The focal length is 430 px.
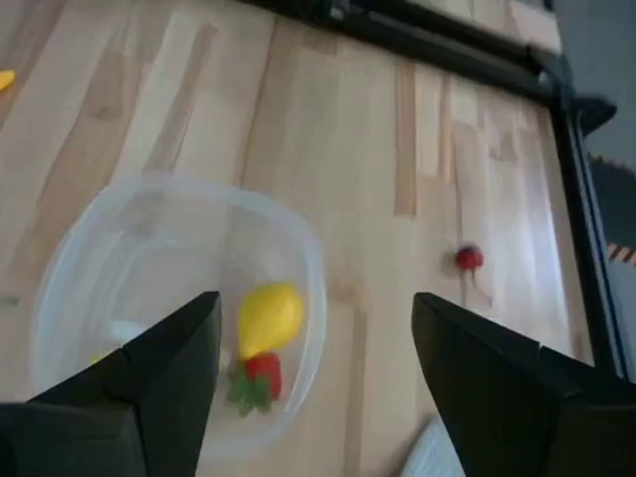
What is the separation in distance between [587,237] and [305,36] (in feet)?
1.19

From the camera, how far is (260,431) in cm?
29.5

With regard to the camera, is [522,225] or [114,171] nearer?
[114,171]

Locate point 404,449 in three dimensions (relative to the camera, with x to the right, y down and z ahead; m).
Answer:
(0.064, 0.157, 0.326)

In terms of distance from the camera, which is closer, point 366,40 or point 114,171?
point 114,171

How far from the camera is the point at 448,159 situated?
0.46 metres

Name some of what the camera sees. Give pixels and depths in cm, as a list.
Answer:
- red berry (257,384): 28.7 cm

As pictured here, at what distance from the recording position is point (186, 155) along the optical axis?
355mm

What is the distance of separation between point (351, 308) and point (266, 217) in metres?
0.10

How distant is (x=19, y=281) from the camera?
276 millimetres

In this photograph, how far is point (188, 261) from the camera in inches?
12.60

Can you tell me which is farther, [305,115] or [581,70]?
[581,70]

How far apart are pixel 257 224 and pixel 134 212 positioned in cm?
9.4

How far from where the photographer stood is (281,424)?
0.30 m

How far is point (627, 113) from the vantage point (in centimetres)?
216.9

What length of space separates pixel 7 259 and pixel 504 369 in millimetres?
318

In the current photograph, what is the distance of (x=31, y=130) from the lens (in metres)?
0.32

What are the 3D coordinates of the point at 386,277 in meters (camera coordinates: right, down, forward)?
(0.058, 0.033, 0.377)
